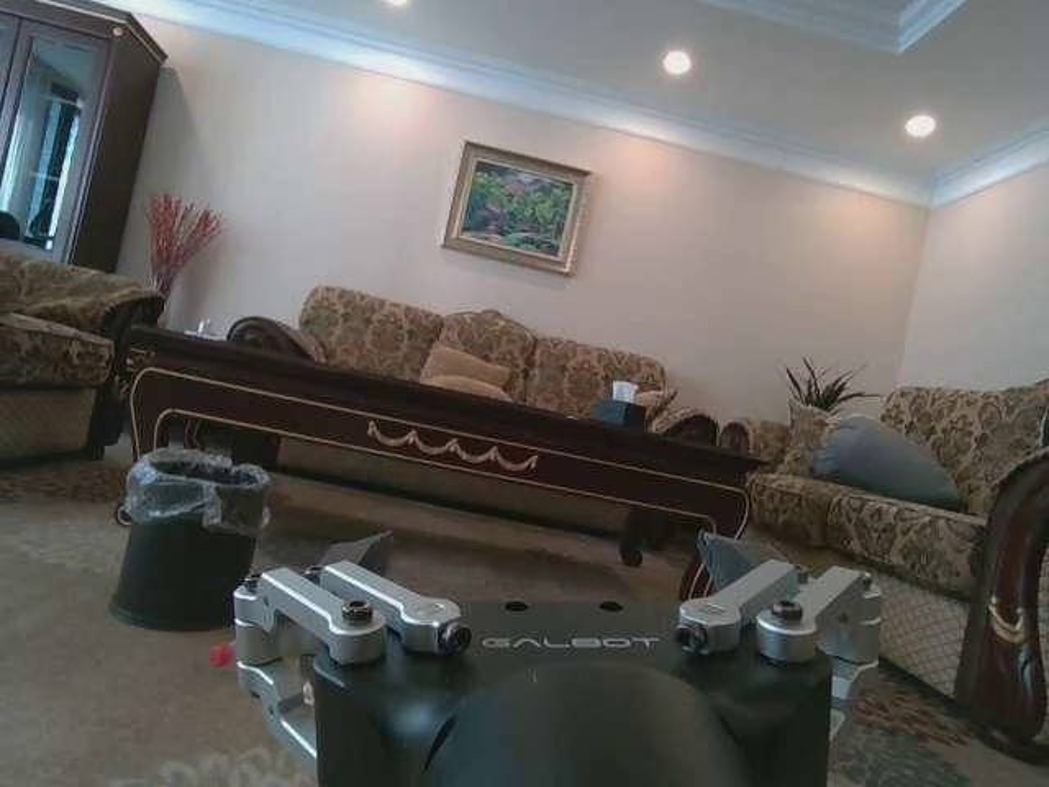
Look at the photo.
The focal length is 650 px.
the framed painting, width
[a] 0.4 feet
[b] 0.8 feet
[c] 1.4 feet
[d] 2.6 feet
d
